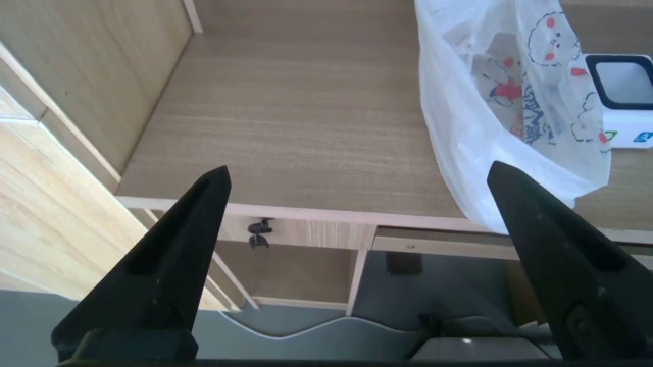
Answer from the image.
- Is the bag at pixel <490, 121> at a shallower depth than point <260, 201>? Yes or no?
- yes
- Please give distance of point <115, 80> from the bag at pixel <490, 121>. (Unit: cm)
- 39.4cm
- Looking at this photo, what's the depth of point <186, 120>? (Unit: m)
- 0.445m
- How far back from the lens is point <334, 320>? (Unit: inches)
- 37.8in
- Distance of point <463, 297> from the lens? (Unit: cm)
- 98.8cm
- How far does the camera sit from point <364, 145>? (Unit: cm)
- 42.4cm
